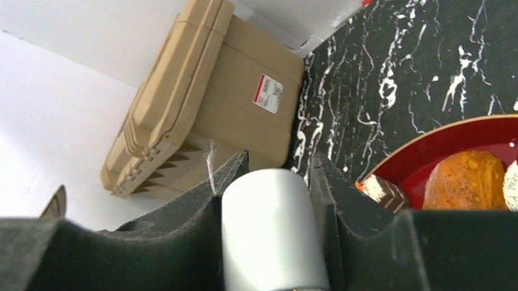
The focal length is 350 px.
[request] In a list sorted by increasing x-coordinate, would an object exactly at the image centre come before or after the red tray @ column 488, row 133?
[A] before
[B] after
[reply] A
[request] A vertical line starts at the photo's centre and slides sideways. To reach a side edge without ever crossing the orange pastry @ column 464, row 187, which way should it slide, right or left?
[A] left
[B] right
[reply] A
